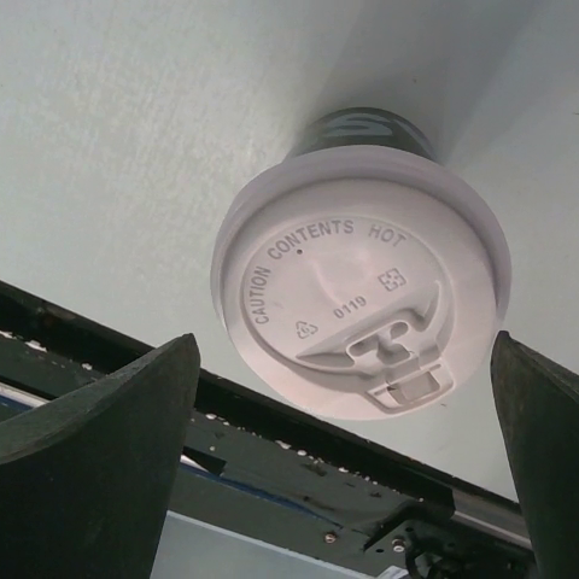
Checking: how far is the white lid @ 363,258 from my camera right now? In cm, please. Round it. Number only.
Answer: 14
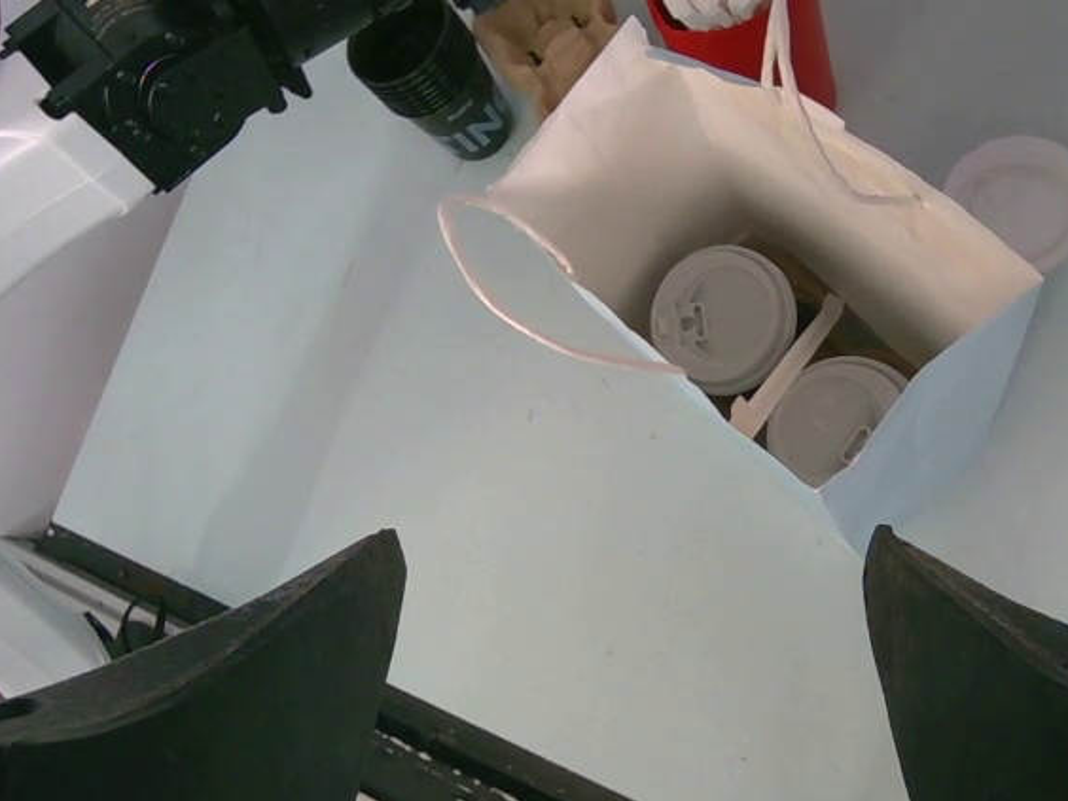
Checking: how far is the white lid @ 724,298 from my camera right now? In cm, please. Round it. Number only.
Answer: 49
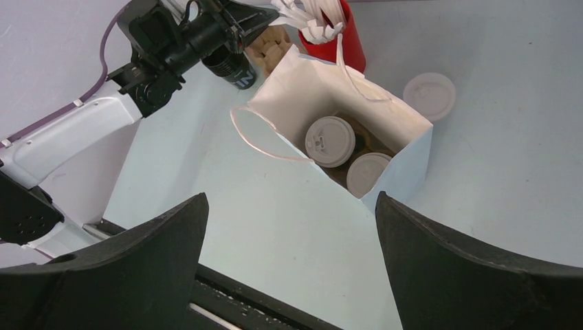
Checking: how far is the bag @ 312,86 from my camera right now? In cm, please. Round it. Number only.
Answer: 48
